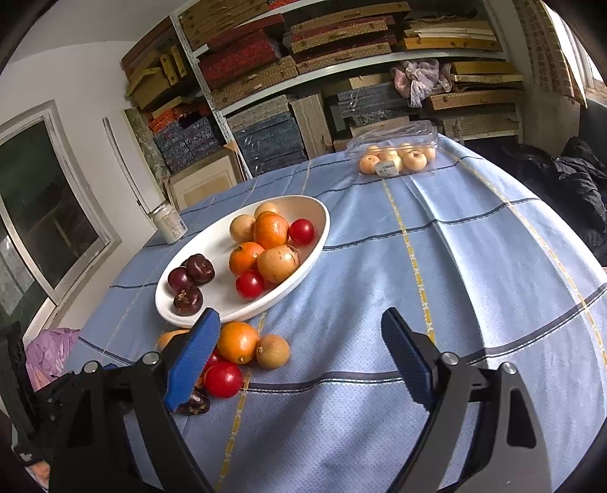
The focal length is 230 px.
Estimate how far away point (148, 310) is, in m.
0.32
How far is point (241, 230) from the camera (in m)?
0.33
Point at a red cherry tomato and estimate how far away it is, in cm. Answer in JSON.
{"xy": [302, 230], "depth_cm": 27.5}
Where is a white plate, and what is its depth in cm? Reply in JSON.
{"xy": [213, 242], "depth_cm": 38.2}
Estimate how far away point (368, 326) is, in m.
0.17
